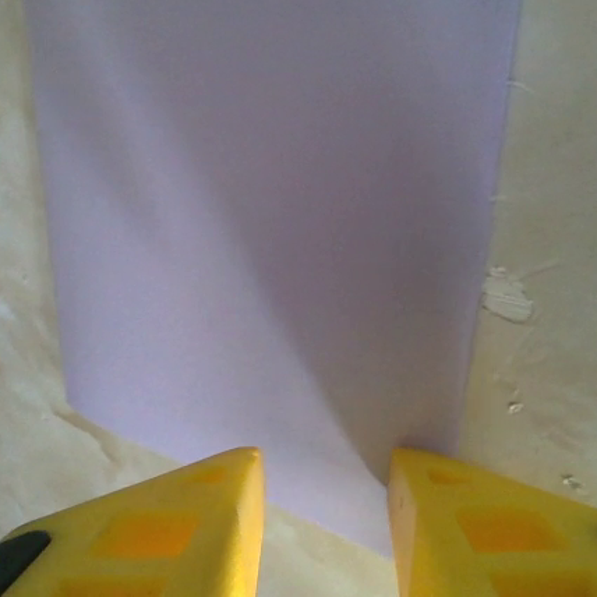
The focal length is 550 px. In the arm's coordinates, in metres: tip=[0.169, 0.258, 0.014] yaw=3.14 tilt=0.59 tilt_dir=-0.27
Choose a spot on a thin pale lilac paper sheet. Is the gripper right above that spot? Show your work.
Thin pale lilac paper sheet: pixel (271, 102)
Where the gripper would land: (346, 457)
Gap right in the picture ≈ -0.014 m
Gap up in the picture ≈ 0.061 m
Picture right, in the arm's axes = (cos(yaw), sin(yaw)) = (cos(3.14), sin(3.14)) = (-1.000, 0.002)
Picture up, in the arm's axes = (-sin(yaw), cos(yaw)) = (-0.002, -1.000)
Move = gap right × picture right + gap up × picture up = -0.014 × (-1.000, 0.002) + 0.061 × (-0.002, -1.000) = (0.014, -0.061) m
Target = tip + move = (0.169, 0.258) + (0.014, -0.061) = (0.183, 0.197) m
Length of the move = √(0.014² + (-0.061)²) = 0.063 m
Lined up (within 0.02 m)? 0.063 ≥ 0.02, so no
